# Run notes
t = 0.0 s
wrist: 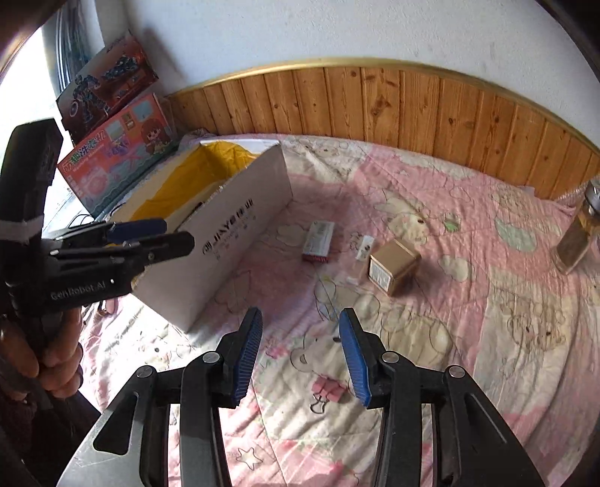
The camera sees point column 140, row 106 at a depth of 600 mm.
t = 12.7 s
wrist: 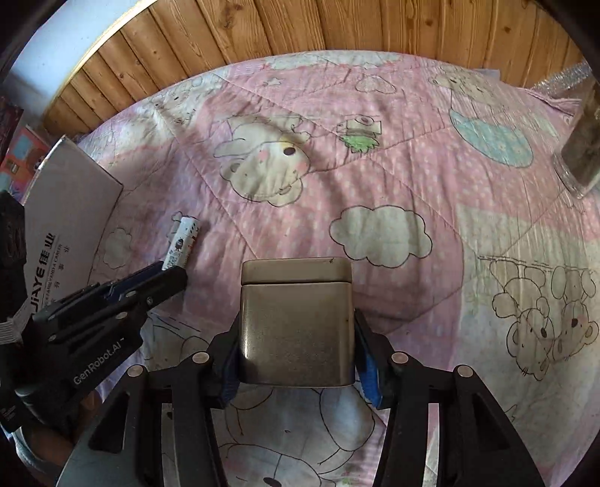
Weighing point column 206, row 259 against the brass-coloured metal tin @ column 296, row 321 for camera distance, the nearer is the brass-coloured metal tin @ column 296, row 321.
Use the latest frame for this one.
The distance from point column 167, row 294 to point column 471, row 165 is 256 mm.
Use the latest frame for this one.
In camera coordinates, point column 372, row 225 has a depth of 144 mm.
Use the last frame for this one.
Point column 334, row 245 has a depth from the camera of 144 mm.
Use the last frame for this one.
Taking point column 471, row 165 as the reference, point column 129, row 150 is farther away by 122 mm.
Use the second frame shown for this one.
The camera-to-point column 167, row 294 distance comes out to 137 mm.
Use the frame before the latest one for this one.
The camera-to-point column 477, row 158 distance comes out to 394 mm.
